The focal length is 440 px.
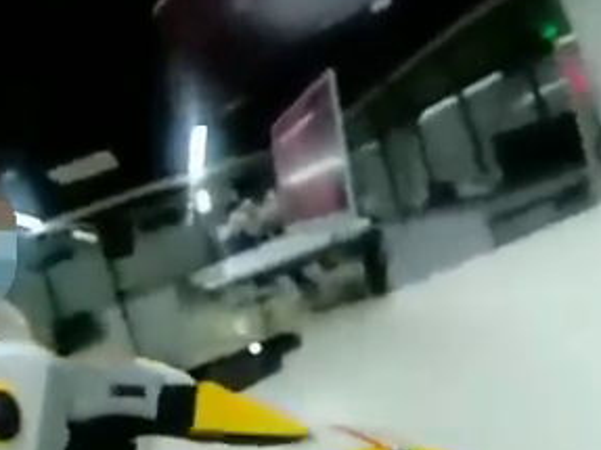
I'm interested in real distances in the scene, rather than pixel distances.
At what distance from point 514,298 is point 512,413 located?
0.27 m

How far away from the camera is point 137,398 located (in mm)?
164

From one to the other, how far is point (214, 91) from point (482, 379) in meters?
0.73

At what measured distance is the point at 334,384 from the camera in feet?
1.47

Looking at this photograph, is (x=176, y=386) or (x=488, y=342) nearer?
(x=176, y=386)

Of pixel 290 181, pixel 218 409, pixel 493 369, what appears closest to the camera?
pixel 218 409

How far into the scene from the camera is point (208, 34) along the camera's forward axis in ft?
2.71

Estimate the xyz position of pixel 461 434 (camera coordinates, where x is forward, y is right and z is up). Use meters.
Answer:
(0.269, 0.107, -0.146)

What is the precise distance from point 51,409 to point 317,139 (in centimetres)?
62.7

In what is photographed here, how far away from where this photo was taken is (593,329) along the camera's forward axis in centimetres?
33.0

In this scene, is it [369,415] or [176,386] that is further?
[369,415]

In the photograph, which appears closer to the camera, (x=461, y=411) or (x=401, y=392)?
(x=461, y=411)

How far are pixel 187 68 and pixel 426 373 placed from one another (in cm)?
78.8

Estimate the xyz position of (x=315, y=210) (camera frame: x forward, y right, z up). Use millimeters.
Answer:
(783, 26, 26)

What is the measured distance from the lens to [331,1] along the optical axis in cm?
61.1

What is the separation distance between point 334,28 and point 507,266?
1.552 feet

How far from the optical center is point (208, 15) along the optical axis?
81.2 cm

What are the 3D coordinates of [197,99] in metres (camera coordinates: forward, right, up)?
(0.898, -0.223, 0.263)

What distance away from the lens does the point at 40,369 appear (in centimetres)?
16.4

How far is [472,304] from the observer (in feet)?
1.80

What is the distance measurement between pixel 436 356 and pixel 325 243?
0.27 meters

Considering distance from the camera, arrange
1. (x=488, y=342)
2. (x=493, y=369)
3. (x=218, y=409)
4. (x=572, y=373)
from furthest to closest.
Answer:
(x=488, y=342), (x=493, y=369), (x=572, y=373), (x=218, y=409)

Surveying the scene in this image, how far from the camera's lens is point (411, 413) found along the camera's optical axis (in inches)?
12.95
